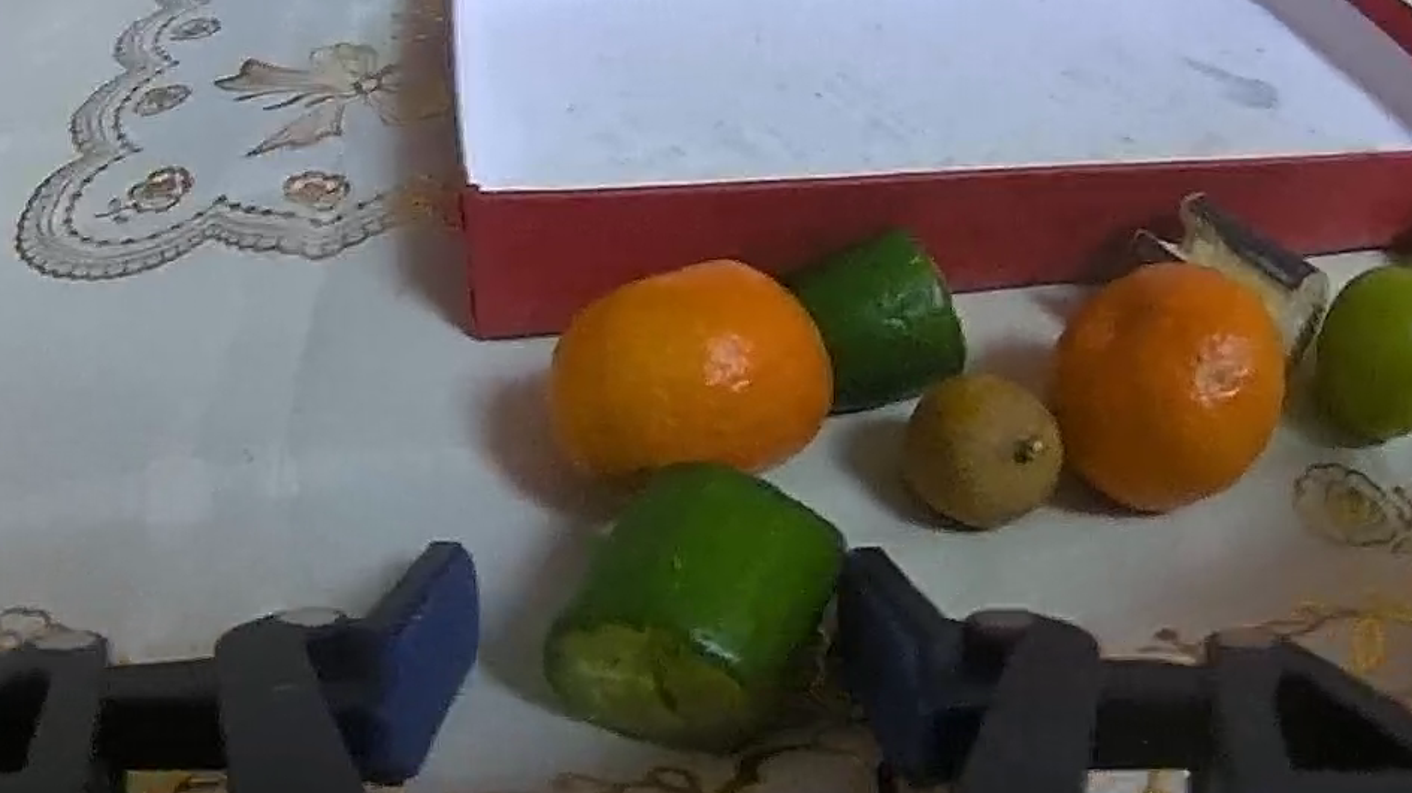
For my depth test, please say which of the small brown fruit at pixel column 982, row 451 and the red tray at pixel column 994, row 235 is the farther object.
The red tray.

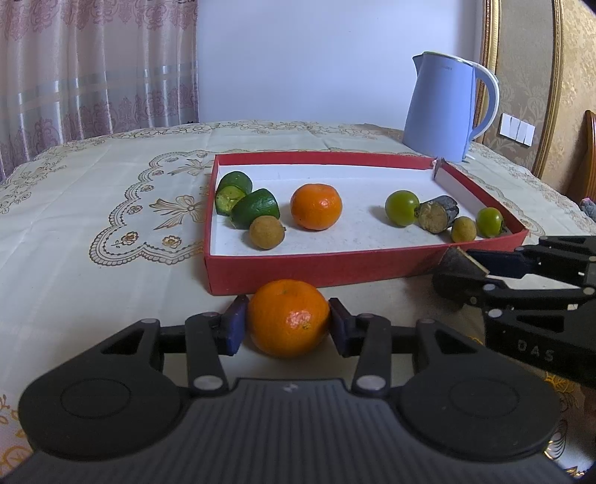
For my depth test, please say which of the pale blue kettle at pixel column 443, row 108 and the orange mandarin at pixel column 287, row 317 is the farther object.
The pale blue kettle.

